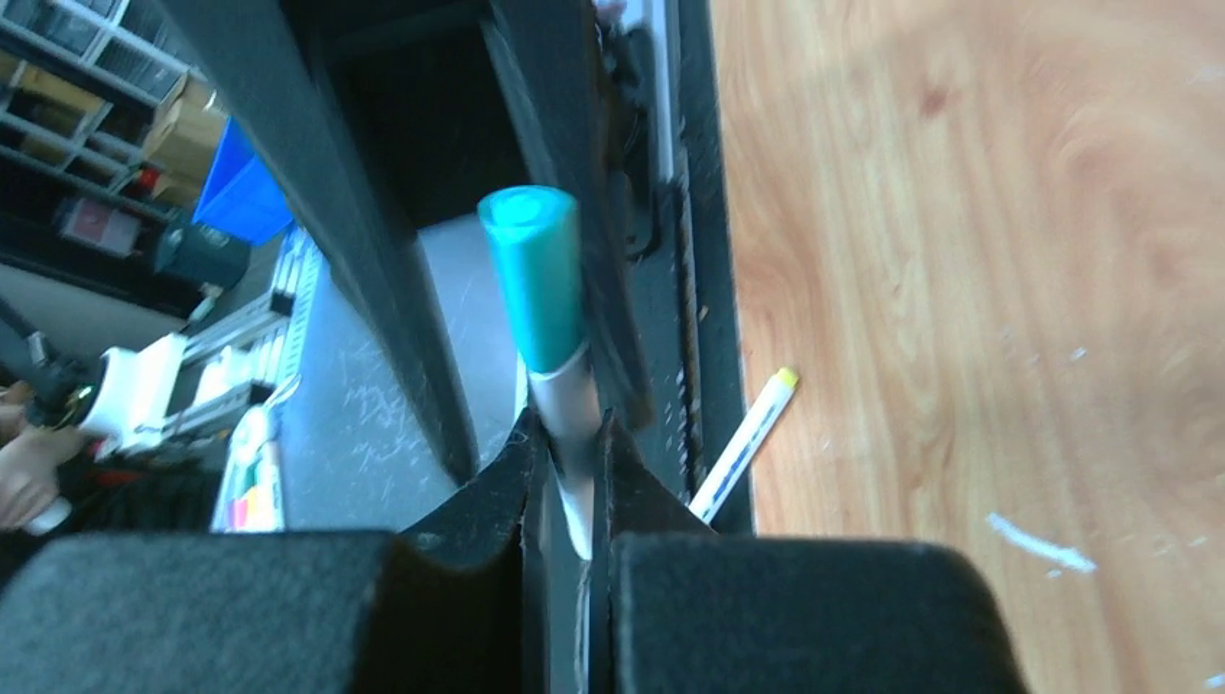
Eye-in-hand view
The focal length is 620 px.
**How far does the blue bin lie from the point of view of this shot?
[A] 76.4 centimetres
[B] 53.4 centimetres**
[A] 76.4 centimetres

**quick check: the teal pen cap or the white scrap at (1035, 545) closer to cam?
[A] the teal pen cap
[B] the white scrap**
[A] the teal pen cap

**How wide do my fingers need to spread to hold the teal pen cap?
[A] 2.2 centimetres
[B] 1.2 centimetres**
[B] 1.2 centimetres

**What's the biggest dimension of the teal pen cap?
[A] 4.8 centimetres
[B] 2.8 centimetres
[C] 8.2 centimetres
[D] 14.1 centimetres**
[B] 2.8 centimetres

